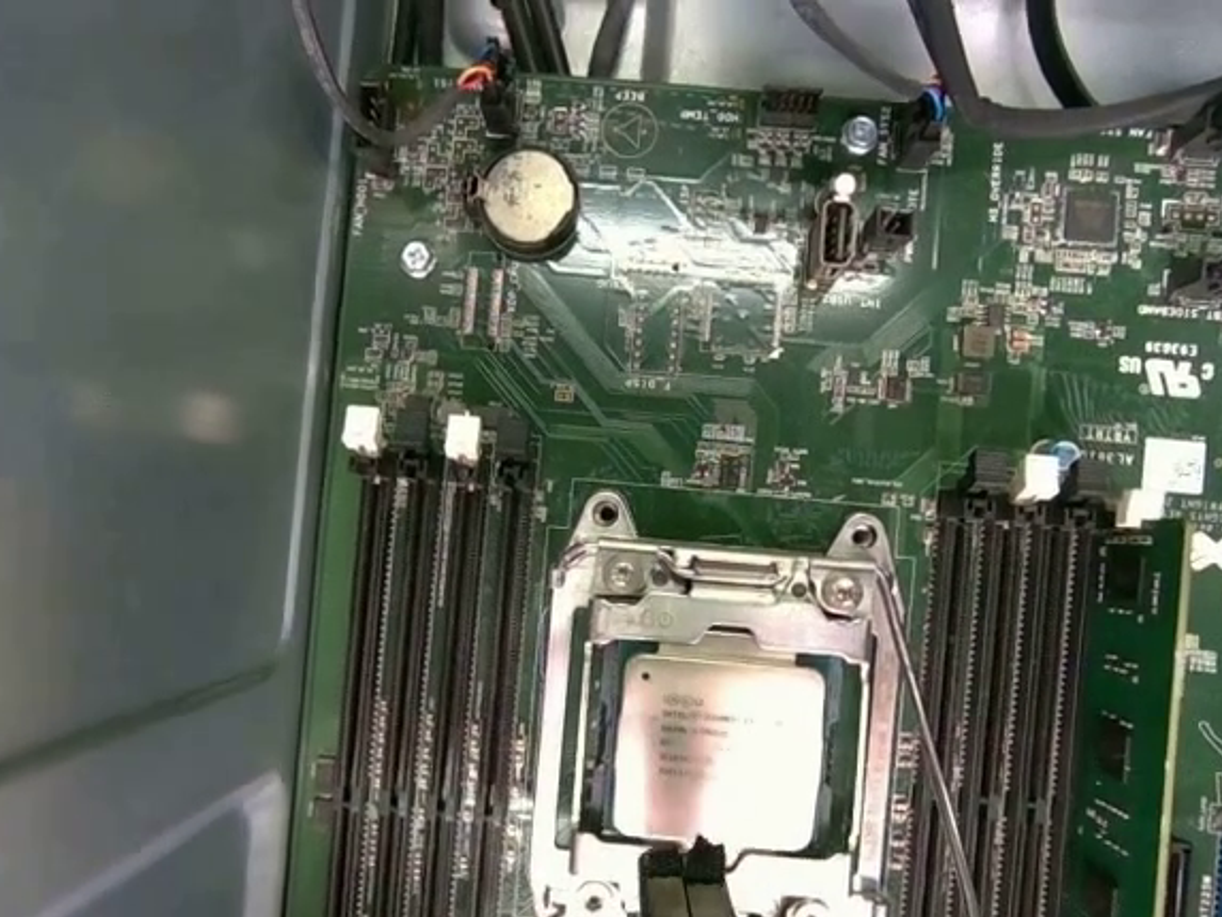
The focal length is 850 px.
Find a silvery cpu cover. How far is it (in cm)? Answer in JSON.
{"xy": [570, 702], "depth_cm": 18.2}
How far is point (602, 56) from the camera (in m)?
0.199
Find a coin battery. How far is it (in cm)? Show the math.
Position in the image: (525, 201)
Edges: (521, 146), (521, 261)
Size in pixels = 261 − 146 = 115 px
Real size ≈ 2.4 cm
Depth = focal length × real size / size in pixels = 850 × 2.4 / 115 = 17.7 cm
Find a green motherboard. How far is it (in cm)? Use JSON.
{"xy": [747, 361], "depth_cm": 18.5}
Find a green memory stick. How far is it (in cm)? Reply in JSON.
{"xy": [1120, 790], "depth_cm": 16.2}
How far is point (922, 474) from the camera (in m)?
0.184
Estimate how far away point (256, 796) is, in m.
0.174
